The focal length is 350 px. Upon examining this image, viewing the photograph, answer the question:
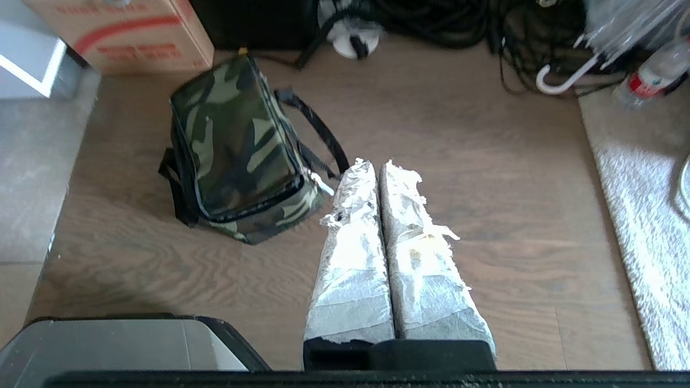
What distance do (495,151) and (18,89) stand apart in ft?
3.437

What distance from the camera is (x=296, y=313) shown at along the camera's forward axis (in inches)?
26.62

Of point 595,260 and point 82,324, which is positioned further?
point 595,260

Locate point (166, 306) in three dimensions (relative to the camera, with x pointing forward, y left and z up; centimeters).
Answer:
(69.9, 36.3, -22.0)

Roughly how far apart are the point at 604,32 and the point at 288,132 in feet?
2.015

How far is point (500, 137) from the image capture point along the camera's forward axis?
0.773 m

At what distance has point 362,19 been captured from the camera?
0.866m

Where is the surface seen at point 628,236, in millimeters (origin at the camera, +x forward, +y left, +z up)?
(680, -555, -75)

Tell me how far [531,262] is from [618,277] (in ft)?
0.525

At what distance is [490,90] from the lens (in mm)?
817

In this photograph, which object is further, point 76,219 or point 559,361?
point 76,219

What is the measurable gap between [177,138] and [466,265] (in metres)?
0.610

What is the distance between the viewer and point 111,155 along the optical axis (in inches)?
32.76

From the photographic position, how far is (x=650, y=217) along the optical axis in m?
0.690

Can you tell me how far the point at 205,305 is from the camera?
69.5 centimetres

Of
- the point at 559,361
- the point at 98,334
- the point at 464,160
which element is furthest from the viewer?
the point at 464,160

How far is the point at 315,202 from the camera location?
0.696 m

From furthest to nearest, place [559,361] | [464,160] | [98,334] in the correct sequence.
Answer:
[464,160]
[559,361]
[98,334]

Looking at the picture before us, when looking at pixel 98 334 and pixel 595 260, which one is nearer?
pixel 98 334

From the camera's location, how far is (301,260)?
2.334 feet

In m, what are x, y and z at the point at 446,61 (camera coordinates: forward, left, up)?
(0.852, -0.245, 0.334)

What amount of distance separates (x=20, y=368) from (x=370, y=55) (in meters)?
0.861

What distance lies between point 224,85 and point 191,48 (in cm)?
25.7
